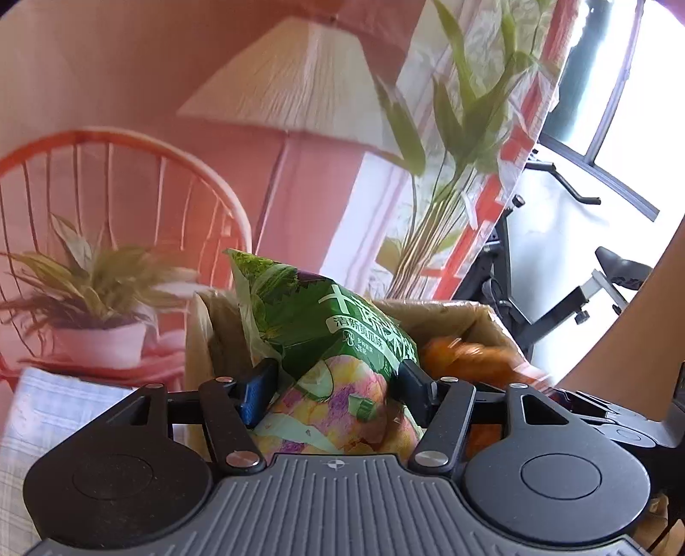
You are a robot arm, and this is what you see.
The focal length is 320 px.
Could you estimate how far pixel (144, 233) is from the camera (millimetres)? Roughly is fine.
=> Pixel (144, 233) sits about 295 millimeters away.
Relative to the camera, is pixel (486, 129) farther off than pixel (432, 46)? Answer yes or no.
=> Yes.
Are the camera and pixel (371, 17) separated by more than 100 millimeters? Answer yes or no.
=> Yes.
Tell me the distance from the camera to pixel (517, 279). Answer in millimetres. Roughly is fine.
=> It's 1355 millimeters away.
